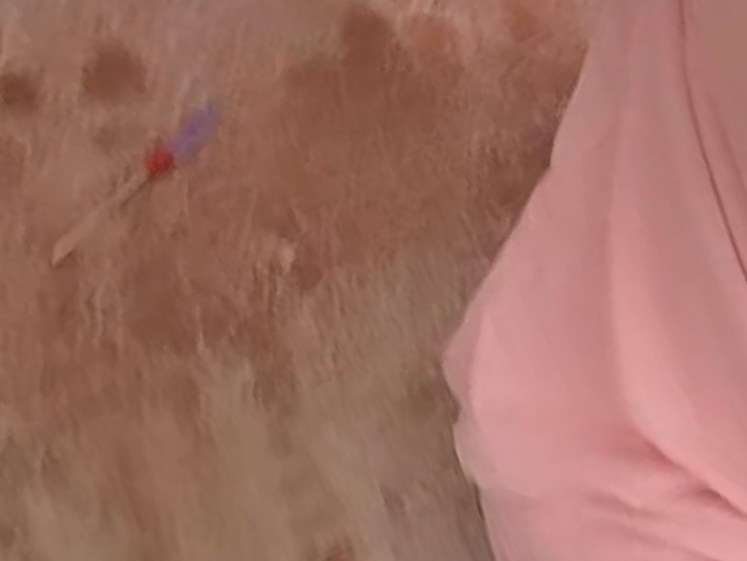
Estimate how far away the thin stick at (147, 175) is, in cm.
53.1
